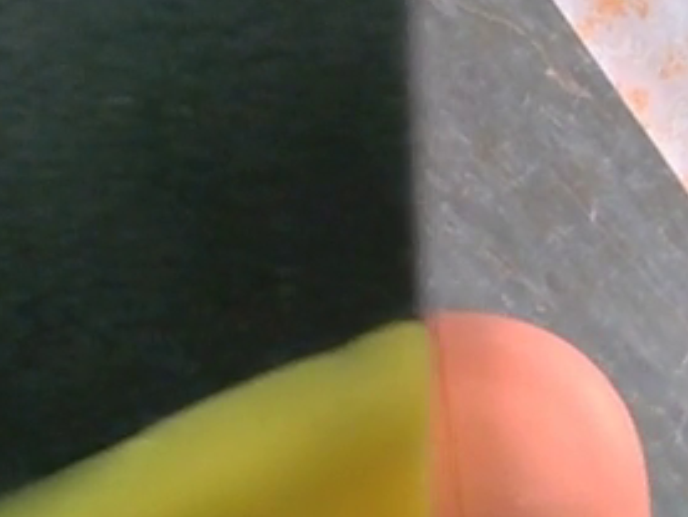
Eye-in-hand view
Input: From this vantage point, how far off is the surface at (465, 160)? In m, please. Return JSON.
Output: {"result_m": 0.544}
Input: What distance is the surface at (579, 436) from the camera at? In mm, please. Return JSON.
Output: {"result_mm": 78}
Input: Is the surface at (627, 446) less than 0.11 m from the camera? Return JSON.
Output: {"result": true}
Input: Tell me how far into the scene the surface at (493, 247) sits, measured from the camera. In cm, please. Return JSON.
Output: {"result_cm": 51.1}
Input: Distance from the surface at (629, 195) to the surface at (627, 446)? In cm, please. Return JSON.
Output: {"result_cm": 54.1}
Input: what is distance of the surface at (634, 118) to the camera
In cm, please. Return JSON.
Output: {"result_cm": 65.0}
